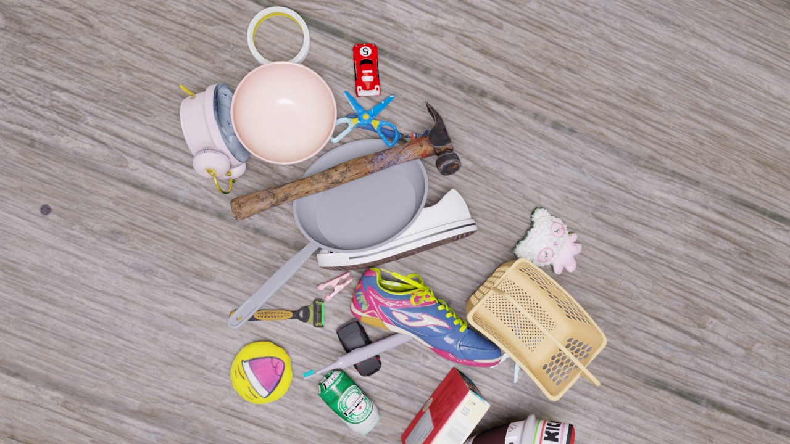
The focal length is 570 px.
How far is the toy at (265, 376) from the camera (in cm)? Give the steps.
Endpoints: (261, 340), (261, 403)
Physical size ≈ 9.6 cm
Apparent size = 403 - 340 = 63 px
Depth = focal length · physical size / apparent size = 570 · 9.6 / 63 = 86.9 cm
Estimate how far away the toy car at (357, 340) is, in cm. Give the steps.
Endpoints: (344, 322), (373, 374)
Physical size ≈ 9.1 cm
Apparent size = √((373 - 344)² + (374 - 322)²) = 60 px
Depth = focal length · physical size / apparent size = 570 · 9.1 / 60 = 86.5 cm
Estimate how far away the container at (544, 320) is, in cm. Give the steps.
Endpoints: (486, 279), (599, 385)
Physical size ≈ 22.4 cm
Apparent size = √((599 - 486)² + (385 - 279)²) = 155 px
Depth = focal length · physical size / apparent size = 570 · 22.4 / 155 = 82.4 cm
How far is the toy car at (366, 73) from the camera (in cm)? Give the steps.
Endpoints: (365, 43), (368, 96)
Physical size ≈ 8.2 cm
Apparent size = √((368 - 365)² + (96 - 43)²) = 53 px
Depth = focal length · physical size / apparent size = 570 · 8.2 / 53 = 88.2 cm
